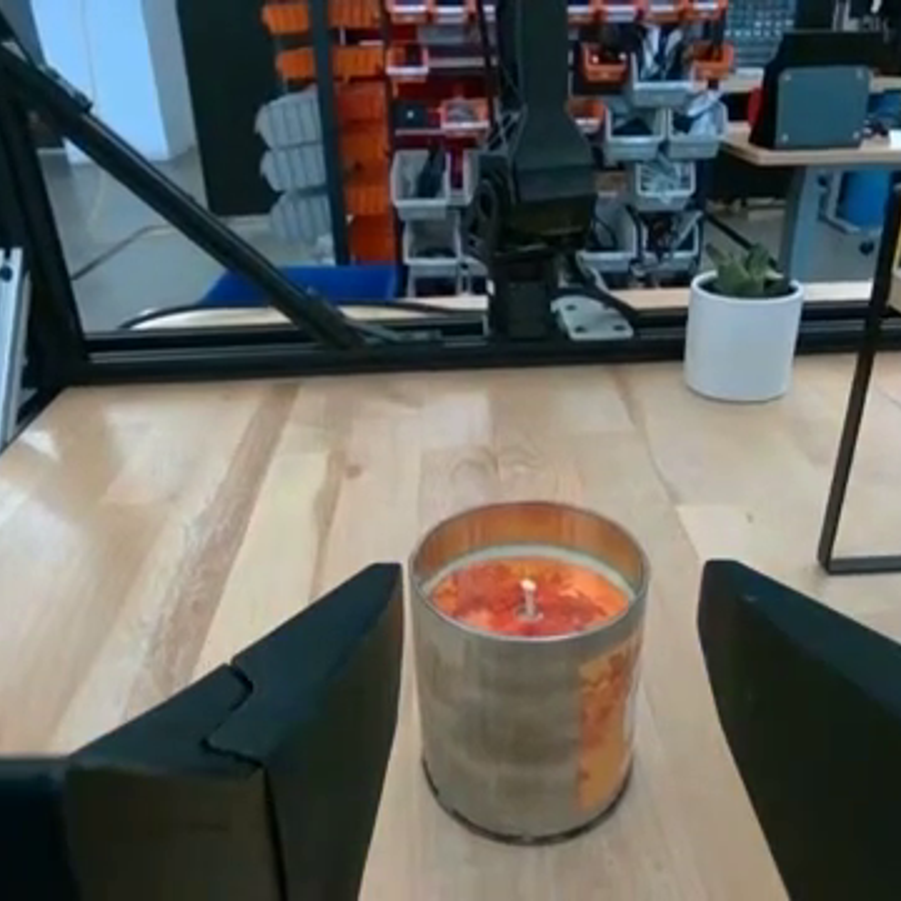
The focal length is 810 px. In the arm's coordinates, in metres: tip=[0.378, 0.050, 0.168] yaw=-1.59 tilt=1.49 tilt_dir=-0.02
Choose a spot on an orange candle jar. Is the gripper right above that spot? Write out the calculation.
Orange candle jar: pixel (526, 664)
Where the gripper would land: below the picture
Gap right in the picture ≈ -0.001 m
Gap up in the picture ≈ 0.089 m
Picture right, in the arm's axes = (cos(yaw), sin(yaw)) = (cos(-1.59), sin(-1.59)) = (-0.019, -1.000)
Picture up, in the arm's axes = (-sin(yaw), cos(yaw)) = (1.000, -0.019)
Move = gap right × picture right + gap up × picture up = -0.001 × (-0.019, -1.000) + 0.089 × (1.000, -0.019) = (0.089, -0.001) m
Target = tip + move = (0.378, 0.050) + (0.089, -0.001) = (0.467, 0.049) m
Length of the move = √(0.089² + (-0.001)²) = 0.089 m
Lined up (within 0.02 m)? 0.089 ≥ 0.02, so no
